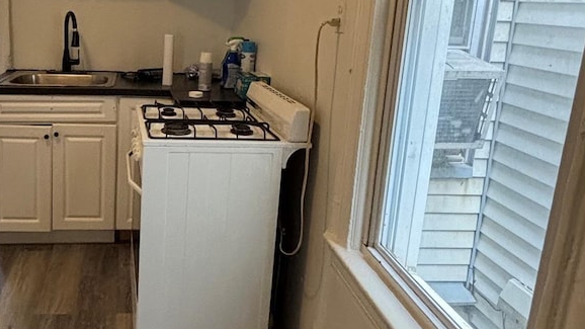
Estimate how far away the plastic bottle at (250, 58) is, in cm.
300.4
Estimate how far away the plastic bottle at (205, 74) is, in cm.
312.7
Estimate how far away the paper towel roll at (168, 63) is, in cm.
325.4
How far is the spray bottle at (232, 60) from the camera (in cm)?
315.4
